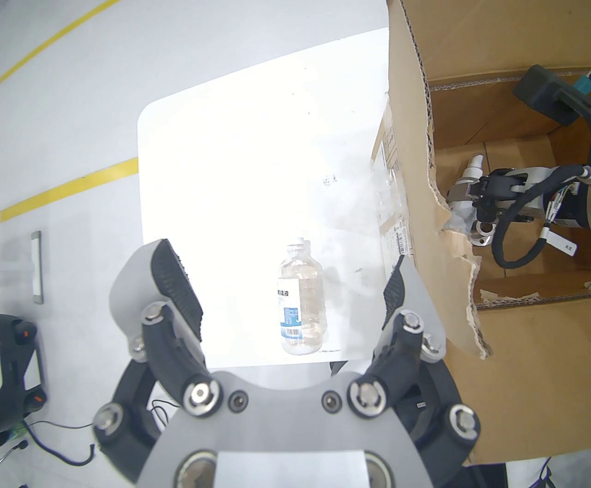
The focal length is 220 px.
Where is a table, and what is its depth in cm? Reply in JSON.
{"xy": [231, 161], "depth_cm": 44.4}
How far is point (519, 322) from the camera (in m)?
0.196
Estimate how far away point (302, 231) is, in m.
0.405
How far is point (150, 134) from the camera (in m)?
0.494
